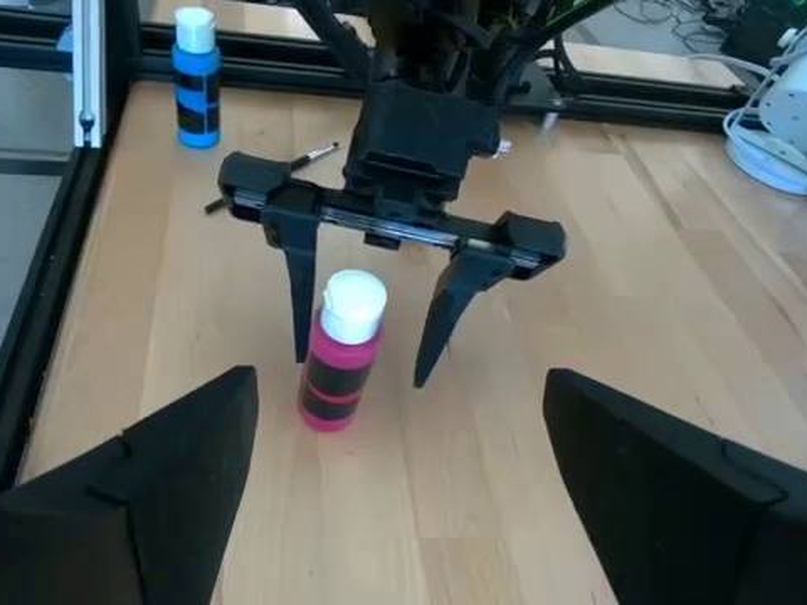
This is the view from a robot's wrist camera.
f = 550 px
[request] Measure the width of the white cap near 355,294 from the image.
[reply] 0.026 m.
[request] Give me the width of the bottle near 345,333, please.
[reply] 0.031 m.
[request] Camera distance of the bottle near 345,333?
[reply] 0.240 m.
